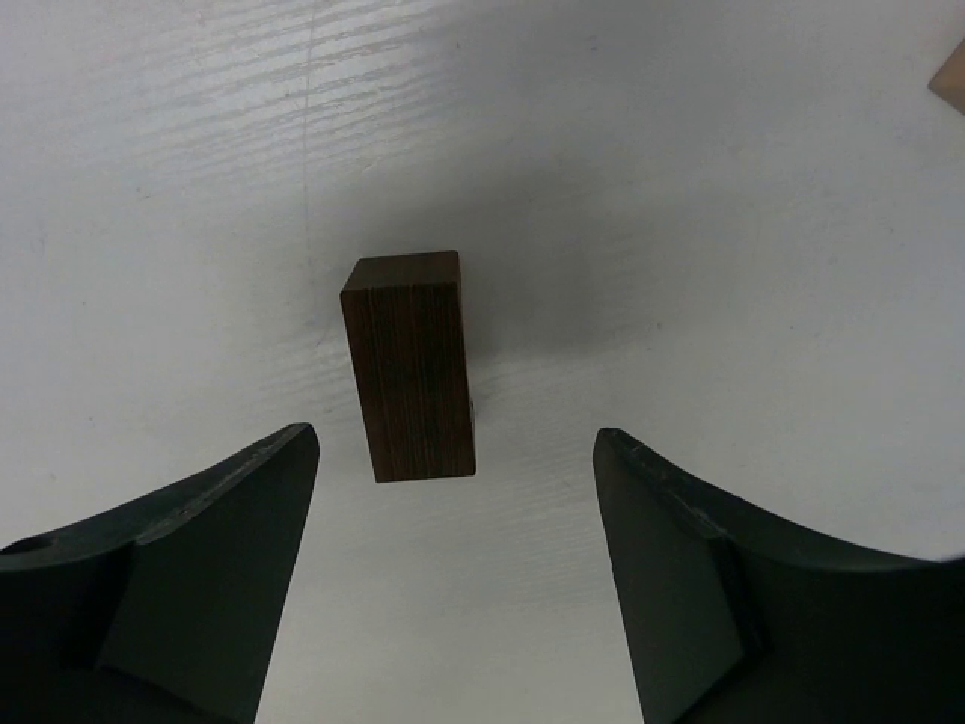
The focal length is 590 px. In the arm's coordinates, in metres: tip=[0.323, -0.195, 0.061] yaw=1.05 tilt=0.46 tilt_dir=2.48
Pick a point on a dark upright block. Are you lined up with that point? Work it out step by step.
Dark upright block: at (410, 370)
Where the gripper would land: (453, 416)
Error right in the image: about -0.010 m
Error up in the image: about 0.014 m
Image right, in the arm's axes = (cos(yaw), sin(yaw)) = (cos(1.05), sin(1.05)) = (0.498, 0.867)
Image up, in the arm's axes = (-sin(yaw), cos(yaw)) = (-0.867, 0.498)
Move = error right * image right + error up * image up = -0.010 * (0.498, 0.867) + 0.014 * (-0.867, 0.498) = (-0.017, -0.002) m
New position = tip + move = (0.323, -0.195) + (-0.017, -0.002) = (0.306, -0.197) m
Distance to move = sqrt((-0.017)^2 + (-0.002)^2) = 0.017 m
Lined up (within 0.02 m)? 0.017 < 0.02, so yes
